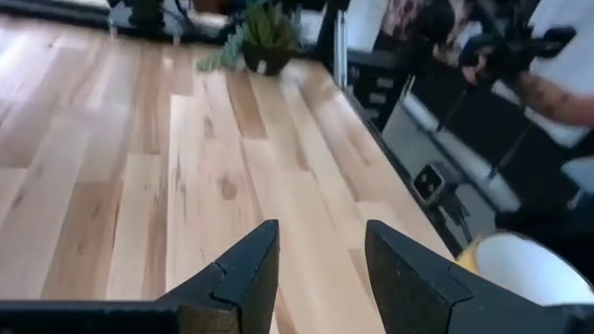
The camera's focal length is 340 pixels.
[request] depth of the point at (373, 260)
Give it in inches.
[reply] 4
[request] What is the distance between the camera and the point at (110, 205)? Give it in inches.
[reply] 13
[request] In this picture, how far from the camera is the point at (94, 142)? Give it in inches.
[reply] 15
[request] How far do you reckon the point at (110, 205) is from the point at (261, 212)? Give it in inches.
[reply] 6
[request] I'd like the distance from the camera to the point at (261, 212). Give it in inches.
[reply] 15
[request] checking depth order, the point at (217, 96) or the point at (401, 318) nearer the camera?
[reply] point at (401, 318)
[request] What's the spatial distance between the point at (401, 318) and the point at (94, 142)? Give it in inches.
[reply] 16
